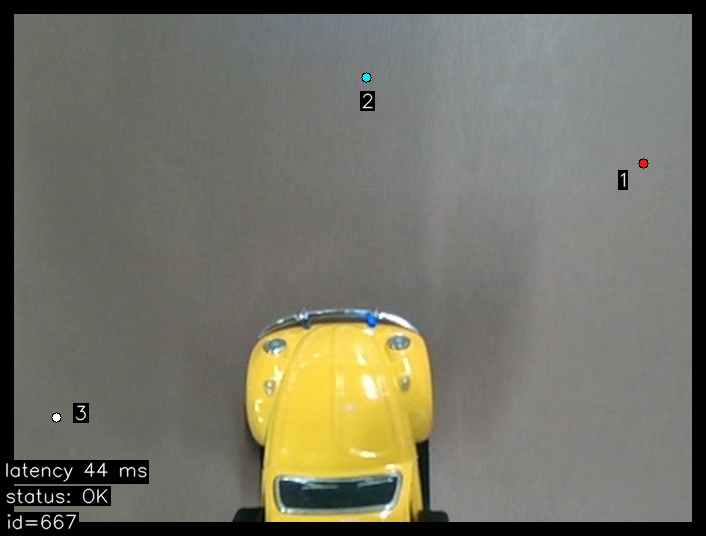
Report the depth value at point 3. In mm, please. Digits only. 175
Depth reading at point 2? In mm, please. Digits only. 173
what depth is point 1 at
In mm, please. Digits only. 170
